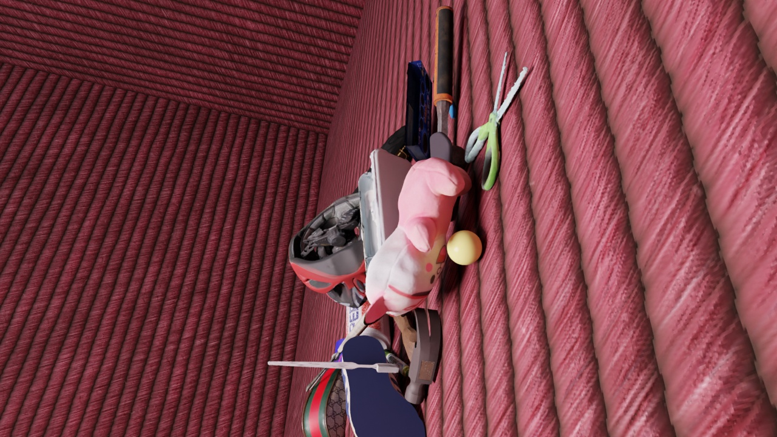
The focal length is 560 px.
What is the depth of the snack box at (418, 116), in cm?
93.7
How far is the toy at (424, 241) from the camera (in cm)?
68.6
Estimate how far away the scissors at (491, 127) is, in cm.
67.3
